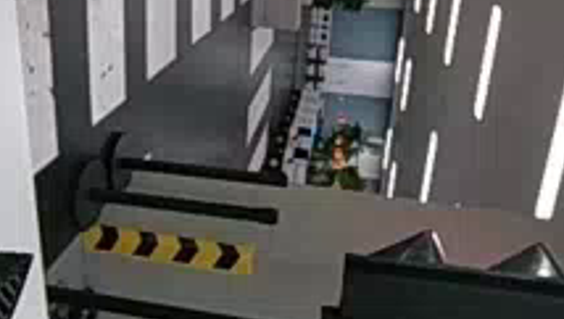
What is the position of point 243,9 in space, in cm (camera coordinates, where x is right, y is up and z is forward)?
(-41.9, 162.2, 601.8)

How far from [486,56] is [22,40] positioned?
5430 mm

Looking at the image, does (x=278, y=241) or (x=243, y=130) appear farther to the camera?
(x=243, y=130)

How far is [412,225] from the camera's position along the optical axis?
9.735ft

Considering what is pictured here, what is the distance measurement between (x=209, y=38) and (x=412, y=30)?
8.76 metres

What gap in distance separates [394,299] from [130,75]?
6.075ft

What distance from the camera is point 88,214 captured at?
2.58 meters

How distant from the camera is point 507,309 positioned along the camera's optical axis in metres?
1.74

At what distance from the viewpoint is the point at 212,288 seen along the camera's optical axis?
104.32 inches

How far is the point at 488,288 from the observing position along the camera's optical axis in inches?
68.71

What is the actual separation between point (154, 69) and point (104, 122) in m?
0.73

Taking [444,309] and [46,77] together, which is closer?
[444,309]

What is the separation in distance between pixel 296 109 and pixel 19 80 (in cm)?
1172.8

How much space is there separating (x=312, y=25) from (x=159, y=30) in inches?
449.55

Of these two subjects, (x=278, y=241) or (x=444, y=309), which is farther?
(x=278, y=241)

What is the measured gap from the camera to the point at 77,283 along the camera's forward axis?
2.66m

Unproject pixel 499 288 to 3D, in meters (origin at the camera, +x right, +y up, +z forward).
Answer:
(0.621, -0.367, 1.742)

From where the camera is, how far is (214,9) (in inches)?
182.04

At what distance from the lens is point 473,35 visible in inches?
282.60

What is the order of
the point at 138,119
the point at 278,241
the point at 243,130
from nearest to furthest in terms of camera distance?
1. the point at 278,241
2. the point at 138,119
3. the point at 243,130

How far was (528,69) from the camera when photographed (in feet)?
16.50

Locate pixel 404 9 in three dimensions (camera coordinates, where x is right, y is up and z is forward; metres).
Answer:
(2.973, 3.703, 13.967)

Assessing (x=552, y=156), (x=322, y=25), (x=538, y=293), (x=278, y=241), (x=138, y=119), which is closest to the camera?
(x=538, y=293)
